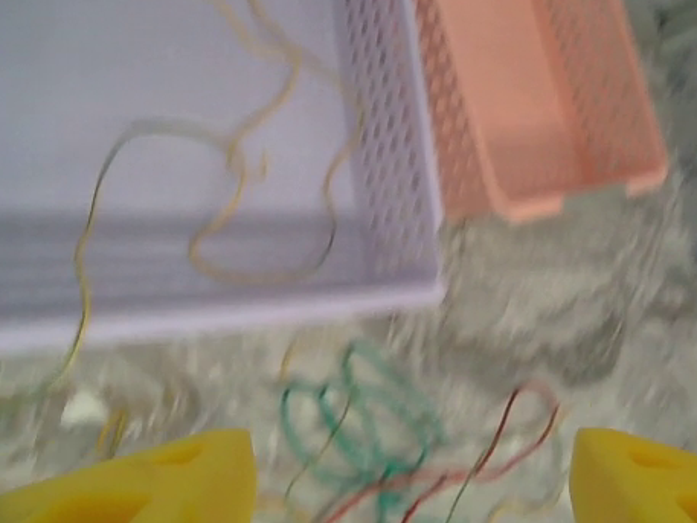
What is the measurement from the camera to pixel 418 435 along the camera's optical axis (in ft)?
1.363

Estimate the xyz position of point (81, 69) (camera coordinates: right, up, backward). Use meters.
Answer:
(-0.148, 0.107, -0.342)

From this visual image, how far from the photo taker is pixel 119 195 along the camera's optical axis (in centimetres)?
34.2

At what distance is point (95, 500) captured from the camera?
76mm

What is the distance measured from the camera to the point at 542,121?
1.727 ft

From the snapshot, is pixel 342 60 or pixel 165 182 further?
pixel 342 60

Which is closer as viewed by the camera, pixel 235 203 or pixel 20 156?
pixel 20 156

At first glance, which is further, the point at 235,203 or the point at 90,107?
the point at 235,203

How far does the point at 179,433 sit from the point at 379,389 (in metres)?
0.131

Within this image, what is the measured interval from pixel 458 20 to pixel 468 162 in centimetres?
18.0

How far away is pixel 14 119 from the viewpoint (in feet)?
1.056

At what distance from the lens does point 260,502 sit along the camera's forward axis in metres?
0.356

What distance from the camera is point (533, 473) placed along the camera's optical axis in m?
0.460

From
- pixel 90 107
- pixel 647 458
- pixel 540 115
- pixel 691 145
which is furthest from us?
pixel 691 145

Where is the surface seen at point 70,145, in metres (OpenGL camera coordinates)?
(-0.149, 0.063, -0.334)

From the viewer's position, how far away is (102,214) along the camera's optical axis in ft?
1.103

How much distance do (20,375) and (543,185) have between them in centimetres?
40.9

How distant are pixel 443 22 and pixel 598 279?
290mm

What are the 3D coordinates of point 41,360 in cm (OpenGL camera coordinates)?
(-15.3, -4.9, -31.5)

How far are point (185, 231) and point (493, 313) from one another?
9.53 inches

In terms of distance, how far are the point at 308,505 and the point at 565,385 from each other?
24.3 cm

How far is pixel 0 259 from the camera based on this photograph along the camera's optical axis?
31.1cm

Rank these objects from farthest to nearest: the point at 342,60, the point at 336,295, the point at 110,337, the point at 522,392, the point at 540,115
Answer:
1. the point at 540,115
2. the point at 522,392
3. the point at 342,60
4. the point at 336,295
5. the point at 110,337
